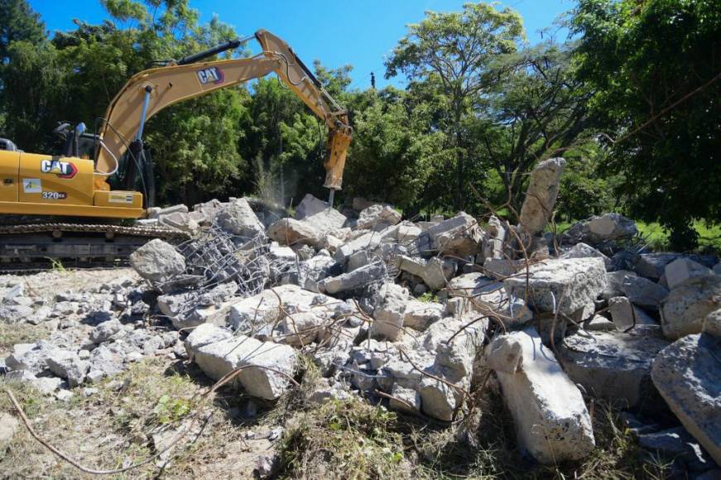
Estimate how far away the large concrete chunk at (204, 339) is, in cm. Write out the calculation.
Edges: (187, 354), (229, 331)
Real size ≈ 39.3 cm
Size in pixels = √((229 - 187)² + (354 - 331)²) = 48 px
Focal length ≈ 470 px
Distance = focal length × real size / size in pixels = 470 × 39.3 / 48 = 384.8 cm
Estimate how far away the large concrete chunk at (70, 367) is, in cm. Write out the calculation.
Edges: (50, 353), (85, 378)
Real size ≈ 33.0 cm
Size in pixels = √((85 - 50)² + (378 - 353)²) = 43 px
Distance = focal length × real size / size in pixels = 470 × 33.0 / 43 = 360.7 cm
